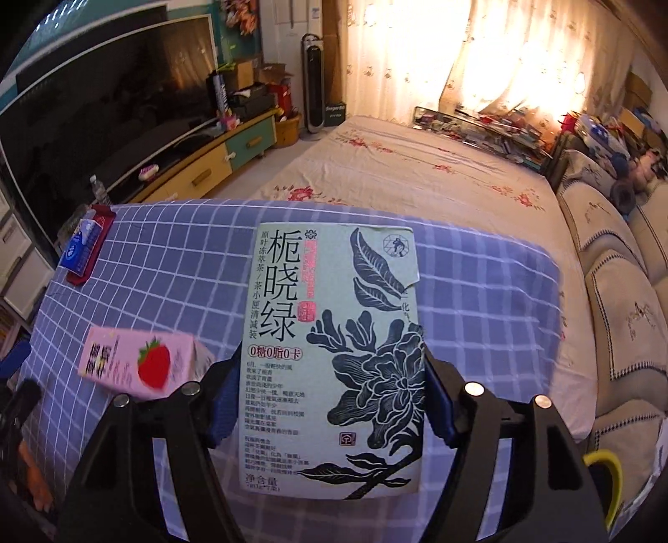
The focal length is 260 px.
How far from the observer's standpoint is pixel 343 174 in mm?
1308

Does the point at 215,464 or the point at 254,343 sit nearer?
the point at 254,343

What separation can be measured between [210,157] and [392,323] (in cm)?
161.4

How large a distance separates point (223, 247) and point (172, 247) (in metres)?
0.07

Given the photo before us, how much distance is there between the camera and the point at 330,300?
3.84 inches

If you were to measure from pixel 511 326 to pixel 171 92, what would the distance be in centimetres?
191.8

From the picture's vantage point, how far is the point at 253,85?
4.819ft

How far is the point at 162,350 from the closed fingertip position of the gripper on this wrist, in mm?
116

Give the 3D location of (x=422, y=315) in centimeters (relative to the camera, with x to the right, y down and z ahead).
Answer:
(7.2, 3.3, 19.4)

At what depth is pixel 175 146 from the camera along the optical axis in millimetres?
1264

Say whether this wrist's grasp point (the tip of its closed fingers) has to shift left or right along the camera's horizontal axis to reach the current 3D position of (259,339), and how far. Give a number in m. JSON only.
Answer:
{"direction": "left", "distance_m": 0.028}

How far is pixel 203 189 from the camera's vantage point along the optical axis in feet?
4.52

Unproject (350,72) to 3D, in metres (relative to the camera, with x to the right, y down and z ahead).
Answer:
(0.181, -1.964, 1.953)

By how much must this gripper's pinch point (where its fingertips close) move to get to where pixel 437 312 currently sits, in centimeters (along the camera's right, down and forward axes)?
(8.5, -0.5, 6.6)

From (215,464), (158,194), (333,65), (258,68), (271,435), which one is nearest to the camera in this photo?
(271,435)

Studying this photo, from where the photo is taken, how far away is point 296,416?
8.0cm

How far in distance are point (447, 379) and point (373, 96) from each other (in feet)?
8.80

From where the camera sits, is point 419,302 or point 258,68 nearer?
point 419,302

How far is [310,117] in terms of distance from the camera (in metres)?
1.96

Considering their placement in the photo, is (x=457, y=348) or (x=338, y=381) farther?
(x=457, y=348)

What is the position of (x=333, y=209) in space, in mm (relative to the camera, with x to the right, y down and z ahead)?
(2, -60, 239)

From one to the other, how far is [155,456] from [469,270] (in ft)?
1.01

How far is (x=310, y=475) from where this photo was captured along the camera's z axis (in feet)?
0.23

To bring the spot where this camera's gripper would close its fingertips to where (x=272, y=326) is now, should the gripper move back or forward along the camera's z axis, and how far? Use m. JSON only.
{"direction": "back", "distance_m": 0.036}

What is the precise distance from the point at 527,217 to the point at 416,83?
1.63m

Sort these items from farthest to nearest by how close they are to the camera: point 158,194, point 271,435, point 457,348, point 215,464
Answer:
point 158,194 → point 457,348 → point 215,464 → point 271,435

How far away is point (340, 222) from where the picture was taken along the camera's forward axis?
0.23m
